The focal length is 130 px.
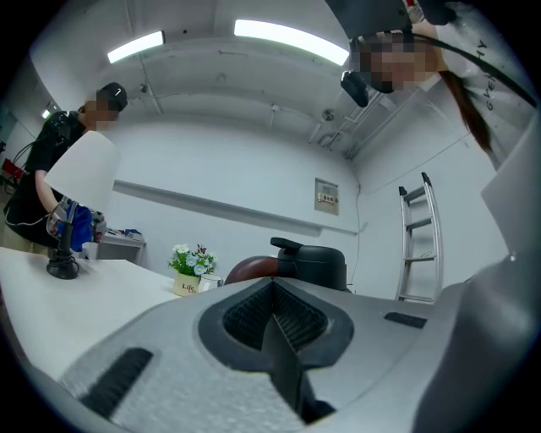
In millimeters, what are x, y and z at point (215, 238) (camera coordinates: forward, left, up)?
(1539, 702, -298)

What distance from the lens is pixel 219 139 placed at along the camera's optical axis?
5.890 feet

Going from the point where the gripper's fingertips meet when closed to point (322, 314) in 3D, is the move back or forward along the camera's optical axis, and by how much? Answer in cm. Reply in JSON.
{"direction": "back", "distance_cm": 4.3}

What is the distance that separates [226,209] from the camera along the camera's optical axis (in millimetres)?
1664

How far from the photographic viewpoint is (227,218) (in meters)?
1.639

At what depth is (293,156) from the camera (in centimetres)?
201.7

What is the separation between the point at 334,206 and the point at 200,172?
208.4 cm

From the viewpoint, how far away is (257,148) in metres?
1.894

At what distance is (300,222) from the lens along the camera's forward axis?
1818mm

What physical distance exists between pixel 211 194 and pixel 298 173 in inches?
52.18

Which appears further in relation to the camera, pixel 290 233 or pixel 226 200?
pixel 290 233

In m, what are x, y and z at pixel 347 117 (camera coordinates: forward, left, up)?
(1.572, -1.241, 1.596)

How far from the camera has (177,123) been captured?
5.636 ft

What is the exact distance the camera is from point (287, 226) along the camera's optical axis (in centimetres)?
179.9

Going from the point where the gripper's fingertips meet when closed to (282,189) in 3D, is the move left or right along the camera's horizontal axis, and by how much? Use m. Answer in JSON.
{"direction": "right", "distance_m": 0.171}

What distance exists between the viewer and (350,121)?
1674 mm

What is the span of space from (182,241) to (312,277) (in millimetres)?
1771

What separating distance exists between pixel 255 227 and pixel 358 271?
5.710ft

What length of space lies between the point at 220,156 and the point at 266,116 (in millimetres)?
1120

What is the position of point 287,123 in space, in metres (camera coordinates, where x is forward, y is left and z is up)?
(1.979, -0.315, 1.660)

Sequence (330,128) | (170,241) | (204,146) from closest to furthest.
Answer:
(170,241) < (204,146) < (330,128)

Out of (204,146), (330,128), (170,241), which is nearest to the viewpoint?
(170,241)

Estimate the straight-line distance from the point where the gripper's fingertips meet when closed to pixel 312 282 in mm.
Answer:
51

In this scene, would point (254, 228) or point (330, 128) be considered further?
point (330, 128)

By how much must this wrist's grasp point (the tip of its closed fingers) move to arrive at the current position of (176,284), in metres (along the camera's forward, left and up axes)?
(0.249, 0.340, -0.191)

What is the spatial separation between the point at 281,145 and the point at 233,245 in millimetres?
1795

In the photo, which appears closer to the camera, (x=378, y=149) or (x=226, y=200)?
(x=226, y=200)
